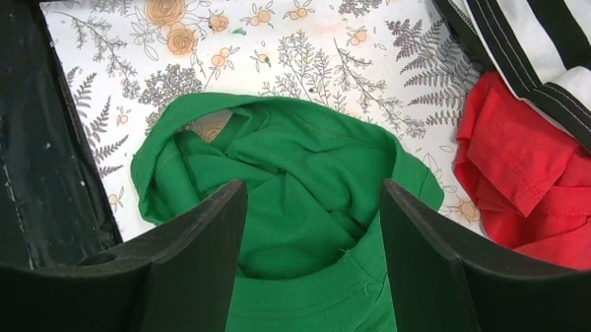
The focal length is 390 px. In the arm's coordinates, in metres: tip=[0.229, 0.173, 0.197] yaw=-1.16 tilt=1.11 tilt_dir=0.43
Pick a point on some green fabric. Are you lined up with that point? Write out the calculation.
Green fabric: at (311, 306)
Spot straight below the gripper: (321, 209)
Gap right in the picture ≈ -0.006 m
Gap up in the picture ≈ -0.062 m
Picture right, in the arm's axes = (cos(yaw), sin(yaw)) = (cos(-1.16), sin(-1.16)) = (0.399, -0.917)
Picture up, in the arm's axes = (-sin(yaw), cos(yaw)) = (0.917, 0.399)
Move = gap right × picture right + gap up × picture up = -0.006 × (0.399, -0.917) + (-0.062) × (0.917, 0.399) = (-0.059, -0.019) m
Target = tip + move = (0.229, 0.173) + (-0.059, -0.019) = (0.170, 0.154) m
Distance to move = √((-0.059)² + (-0.019)²) = 0.062 m
Lined up (within 0.02 m)? 0.062 ≥ 0.02, so no
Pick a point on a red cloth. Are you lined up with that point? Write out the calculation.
Red cloth: at (553, 206)
Spot straight below the gripper: (321, 209)
Gap right in the picture ≈ 0.162 m
Gap up in the picture ≈ 0.001 m
Picture right, in the arm's axes = (cos(yaw), sin(yaw)) = (cos(-1.16), sin(-1.16)) = (0.399, -0.917)
Picture up, in the arm's axes = (-sin(yaw), cos(yaw)) = (0.917, 0.399)
Move = gap right × picture right + gap up × picture up = 0.162 × (0.399, -0.917) + 0.001 × (0.917, 0.399) = (0.066, -0.148) m
Target = tip + move = (0.229, 0.173) + (0.066, -0.148) = (0.295, 0.025) m
Distance to move = √(0.066² + (-0.148)²) = 0.162 m
Lined up (within 0.02 m)? 0.162 ≥ 0.02, so no
